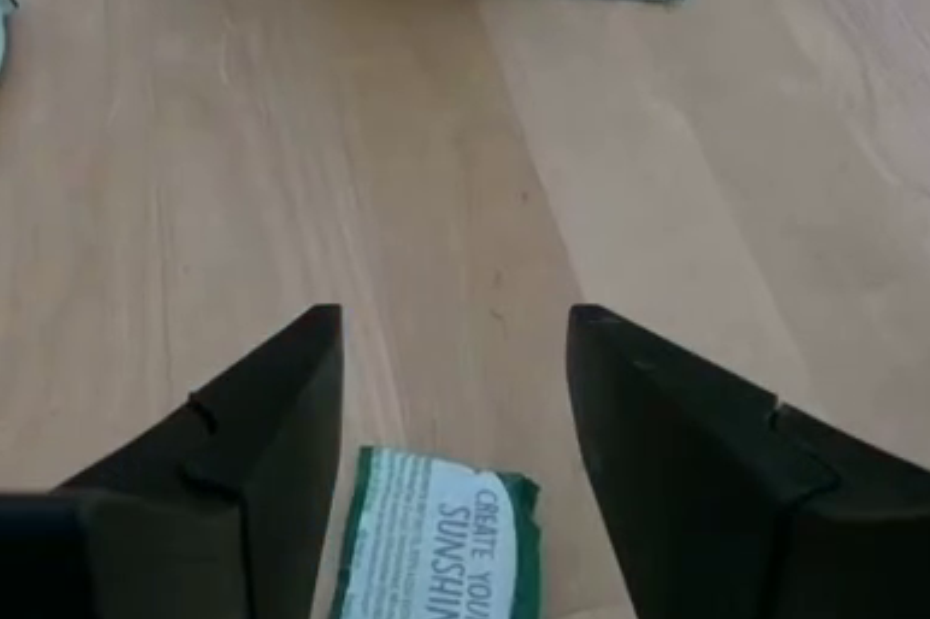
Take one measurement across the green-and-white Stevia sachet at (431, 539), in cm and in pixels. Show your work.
Actual size ≈ 3.6 cm
Opposite edges: (345, 539), (538, 539)
Size in pixels = 538 − 345 = 193 px
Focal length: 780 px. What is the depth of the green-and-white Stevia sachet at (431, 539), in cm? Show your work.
Distance = focal length × actual size / size in pixels = 780 × 3.6 / 193 = 14.5 cm
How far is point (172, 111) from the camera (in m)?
0.200
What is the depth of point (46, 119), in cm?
19.5
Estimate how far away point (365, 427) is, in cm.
16.0
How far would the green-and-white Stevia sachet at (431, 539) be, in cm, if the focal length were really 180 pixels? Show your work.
Distance = focal length × actual size / size in pixels = 180 × 3.6 / 193 = 3.4 cm
